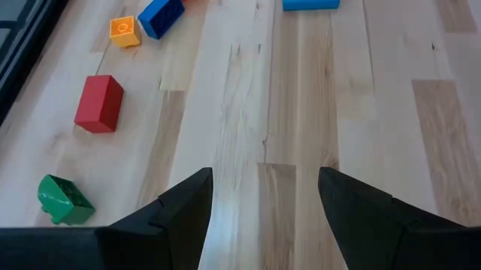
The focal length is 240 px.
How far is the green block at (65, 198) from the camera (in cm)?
22.1
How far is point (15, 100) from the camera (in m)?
0.31
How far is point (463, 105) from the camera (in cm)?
26.4
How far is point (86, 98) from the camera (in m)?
0.27
